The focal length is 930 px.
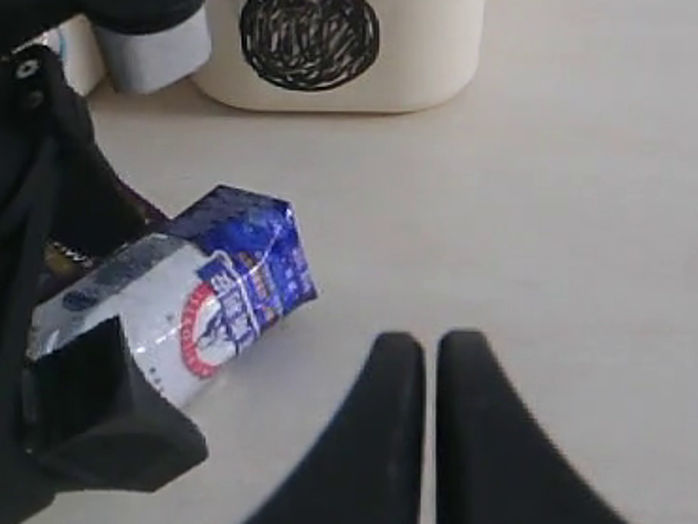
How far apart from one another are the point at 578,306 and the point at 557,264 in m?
0.025

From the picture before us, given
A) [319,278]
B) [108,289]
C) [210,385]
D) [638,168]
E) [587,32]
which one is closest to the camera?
[108,289]

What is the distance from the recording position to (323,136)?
1.534ft

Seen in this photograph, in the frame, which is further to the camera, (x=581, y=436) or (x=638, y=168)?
(x=638, y=168)

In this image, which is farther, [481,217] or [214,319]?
[481,217]

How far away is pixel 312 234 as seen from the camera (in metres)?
0.412

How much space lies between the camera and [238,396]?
1.145 feet

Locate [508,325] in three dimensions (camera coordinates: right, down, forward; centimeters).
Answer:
(6.3, 2.5, 36.6)

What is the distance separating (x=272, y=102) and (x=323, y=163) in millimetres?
50

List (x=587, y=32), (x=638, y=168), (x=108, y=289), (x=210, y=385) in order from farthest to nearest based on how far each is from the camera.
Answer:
(x=587, y=32), (x=638, y=168), (x=210, y=385), (x=108, y=289)

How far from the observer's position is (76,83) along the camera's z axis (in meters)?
0.485

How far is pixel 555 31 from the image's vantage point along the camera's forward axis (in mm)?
538

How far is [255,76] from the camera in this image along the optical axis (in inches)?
18.28

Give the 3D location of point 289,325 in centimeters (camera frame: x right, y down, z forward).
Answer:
(-2.3, 2.4, 37.4)

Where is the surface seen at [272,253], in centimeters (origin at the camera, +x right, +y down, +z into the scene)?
(-2.7, -0.3, 33.6)

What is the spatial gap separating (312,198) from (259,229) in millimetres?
99

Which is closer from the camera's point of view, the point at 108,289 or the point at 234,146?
the point at 108,289

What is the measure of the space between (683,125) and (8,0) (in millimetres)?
351

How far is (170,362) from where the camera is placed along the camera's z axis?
0.306 metres

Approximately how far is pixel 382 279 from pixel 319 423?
74 mm

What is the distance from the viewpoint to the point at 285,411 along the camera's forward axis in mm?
343

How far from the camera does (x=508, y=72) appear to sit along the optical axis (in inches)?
19.90

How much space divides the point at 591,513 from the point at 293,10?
0.384m
